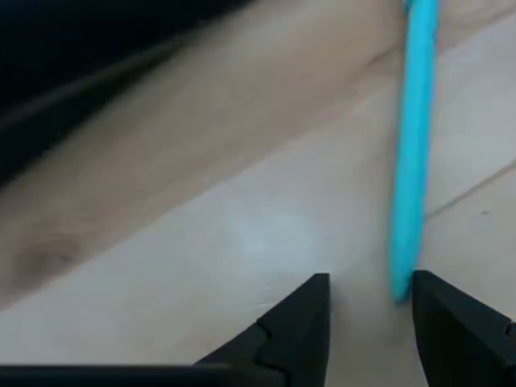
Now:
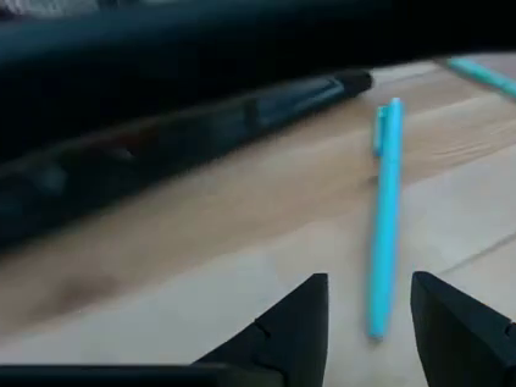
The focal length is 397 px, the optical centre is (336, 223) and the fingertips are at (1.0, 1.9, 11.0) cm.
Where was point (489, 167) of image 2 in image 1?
out of view
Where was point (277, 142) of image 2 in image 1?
[255, 7]
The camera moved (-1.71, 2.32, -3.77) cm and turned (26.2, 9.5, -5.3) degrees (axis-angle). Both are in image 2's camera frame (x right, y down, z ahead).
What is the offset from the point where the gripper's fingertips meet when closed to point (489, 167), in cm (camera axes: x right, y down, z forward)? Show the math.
Match in image 1: out of view, so can't triangulate
Estimated depth ~ 20.1 cm
Right of the camera = (x - centre x) * depth / focal length = (489 - 336) * 20.1 / 397 = 7.7 cm
Down from the camera = (y - centre y) * depth / focal length = (167 - 223) * 20.1 / 397 = -2.8 cm
Offset = (right, down, depth) - fingertips = (7.7, -2.8, 20.1) - (1.0, 1.9, 11.0) = (6.7, -4.7, 9.1) cm
Would closing now pinch that exact spot? no
